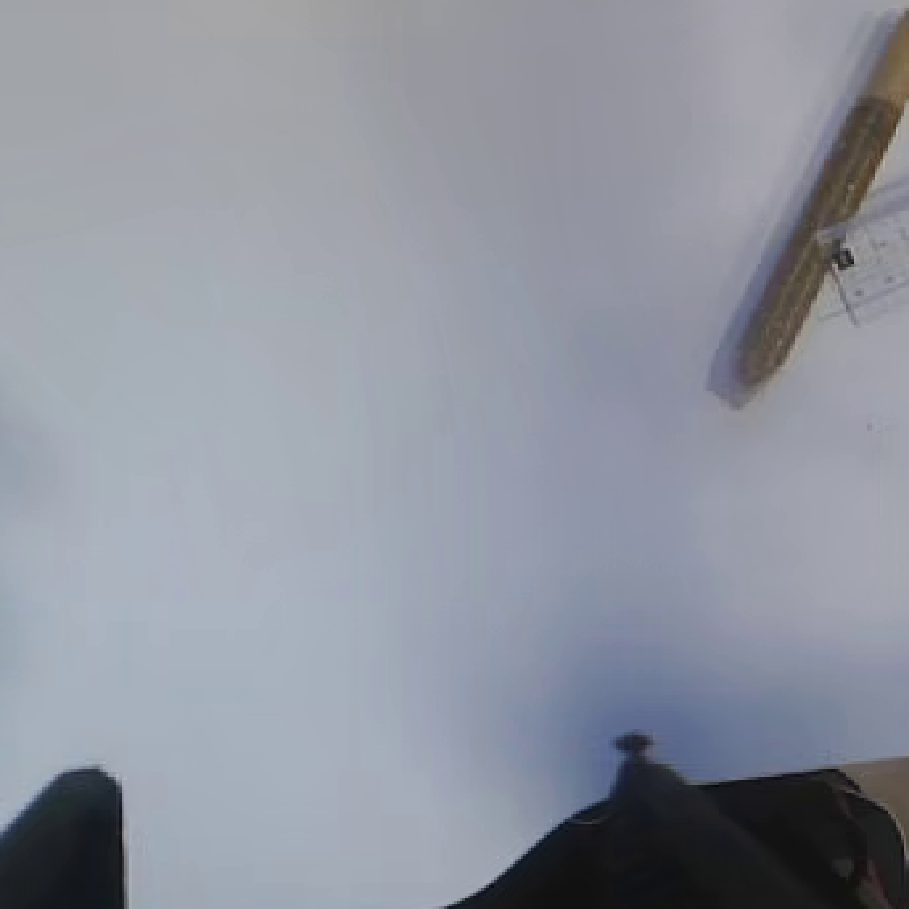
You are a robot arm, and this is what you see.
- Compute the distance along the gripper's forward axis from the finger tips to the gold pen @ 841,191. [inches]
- 11.4 inches
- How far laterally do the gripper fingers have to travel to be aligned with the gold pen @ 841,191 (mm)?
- 142 millimeters to the right
